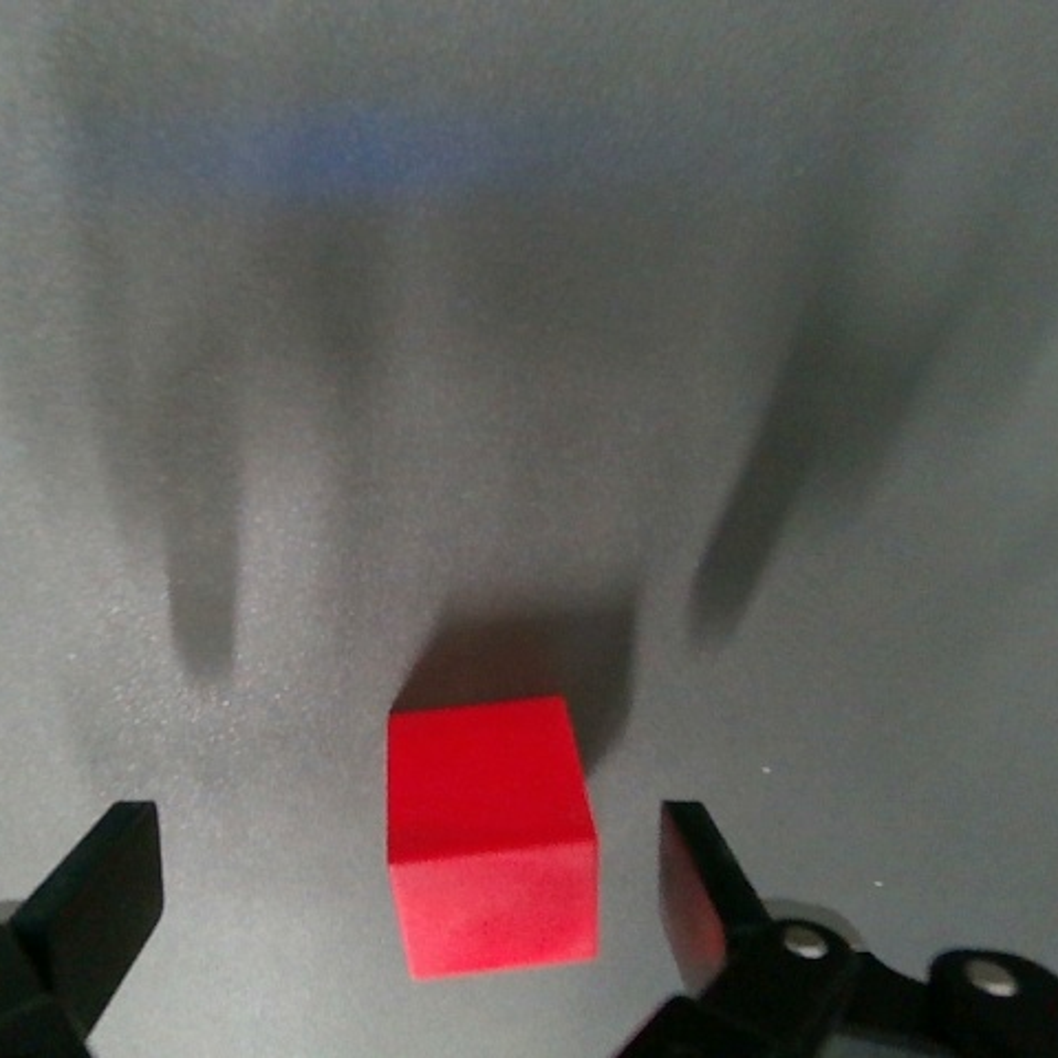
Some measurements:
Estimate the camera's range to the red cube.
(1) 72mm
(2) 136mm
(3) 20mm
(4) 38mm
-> 2
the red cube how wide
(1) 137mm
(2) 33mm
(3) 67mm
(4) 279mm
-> 2
